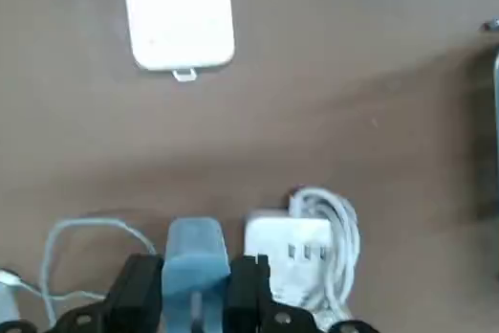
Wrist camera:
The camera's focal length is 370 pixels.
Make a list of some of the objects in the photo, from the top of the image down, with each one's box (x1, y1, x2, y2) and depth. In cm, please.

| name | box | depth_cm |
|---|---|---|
| white charging cable | [289, 188, 360, 330] | 30.5 |
| white power strip | [245, 188, 360, 330] | 31.9 |
| white power adapter | [245, 210, 333, 306] | 32.0 |

